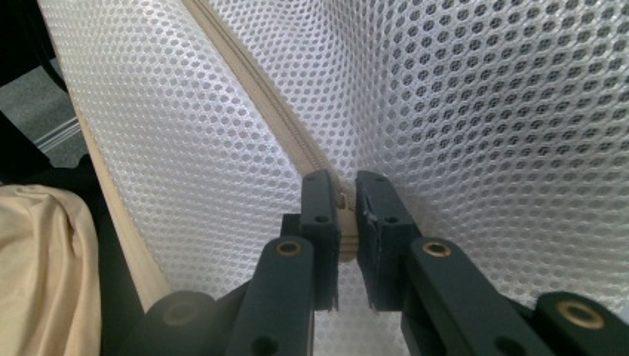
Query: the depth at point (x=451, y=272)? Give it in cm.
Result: 6.1
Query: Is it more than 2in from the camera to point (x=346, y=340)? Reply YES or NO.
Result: YES
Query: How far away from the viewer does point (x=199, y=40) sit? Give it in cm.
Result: 12.5
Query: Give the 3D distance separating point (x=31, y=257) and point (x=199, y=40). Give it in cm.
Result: 26.3
